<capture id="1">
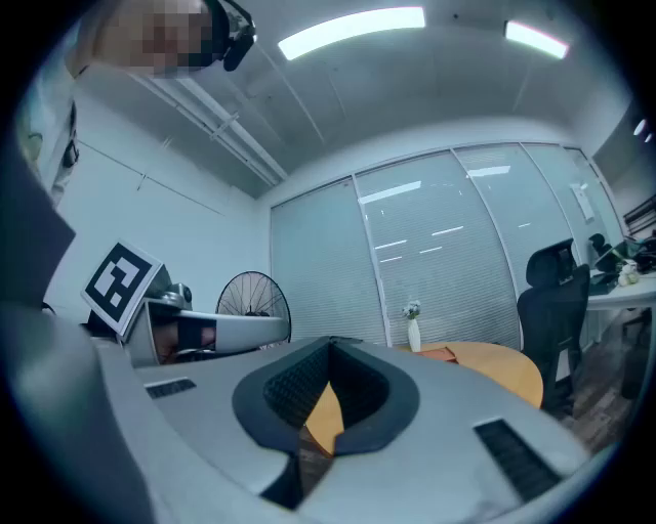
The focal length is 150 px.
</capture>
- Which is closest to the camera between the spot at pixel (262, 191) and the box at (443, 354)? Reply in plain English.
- That's the box at (443, 354).
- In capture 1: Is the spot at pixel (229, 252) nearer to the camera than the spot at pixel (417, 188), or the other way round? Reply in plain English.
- The nearer one is the spot at pixel (417, 188).
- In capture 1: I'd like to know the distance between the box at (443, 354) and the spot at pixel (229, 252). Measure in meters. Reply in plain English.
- It's about 1.945 meters.
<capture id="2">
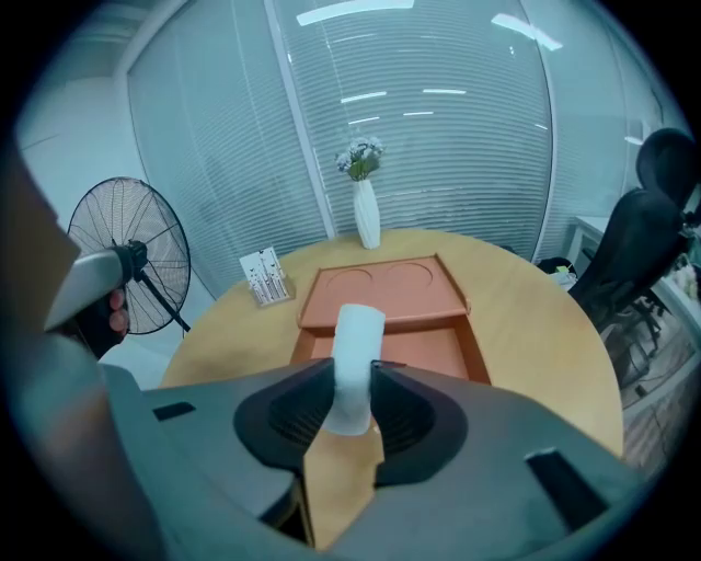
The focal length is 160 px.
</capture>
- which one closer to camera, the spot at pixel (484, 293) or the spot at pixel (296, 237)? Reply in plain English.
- The spot at pixel (484, 293), I think.
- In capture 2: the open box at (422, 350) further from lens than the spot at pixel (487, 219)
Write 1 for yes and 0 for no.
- 0
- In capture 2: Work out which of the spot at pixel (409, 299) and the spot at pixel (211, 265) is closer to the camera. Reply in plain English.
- Looks like the spot at pixel (409, 299).
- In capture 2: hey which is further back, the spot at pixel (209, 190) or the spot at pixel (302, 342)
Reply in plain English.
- The spot at pixel (209, 190) is more distant.
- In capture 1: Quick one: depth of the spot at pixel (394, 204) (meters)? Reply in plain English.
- Approximately 1.320 meters.
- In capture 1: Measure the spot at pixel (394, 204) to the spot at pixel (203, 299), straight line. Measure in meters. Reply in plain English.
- Looks like 1.922 meters.
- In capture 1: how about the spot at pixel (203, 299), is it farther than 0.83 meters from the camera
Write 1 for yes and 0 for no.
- 1
